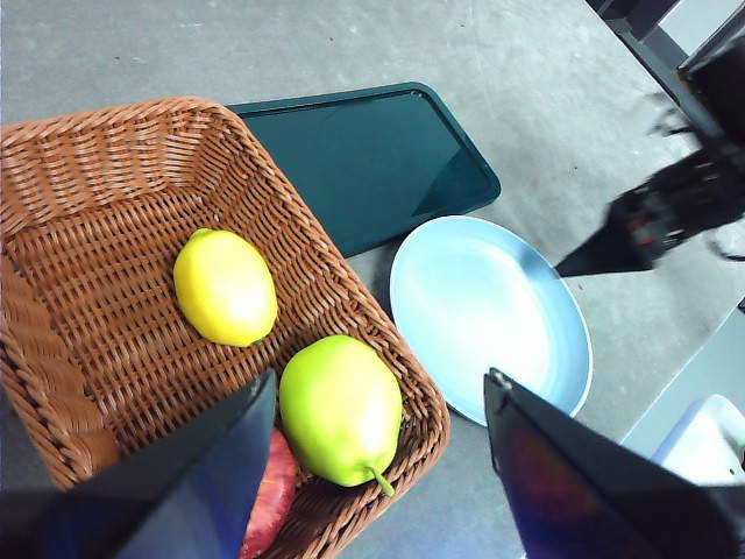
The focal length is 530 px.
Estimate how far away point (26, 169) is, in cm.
31.2
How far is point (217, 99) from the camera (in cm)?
45.6
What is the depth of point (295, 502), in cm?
30.5
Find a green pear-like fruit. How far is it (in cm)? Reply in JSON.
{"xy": [340, 408], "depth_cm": 27.6}
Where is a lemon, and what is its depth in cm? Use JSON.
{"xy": [224, 285], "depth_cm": 30.3}
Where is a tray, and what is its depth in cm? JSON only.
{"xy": [362, 157], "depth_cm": 48.9}
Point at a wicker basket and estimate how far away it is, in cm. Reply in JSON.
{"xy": [94, 175], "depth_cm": 34.2}
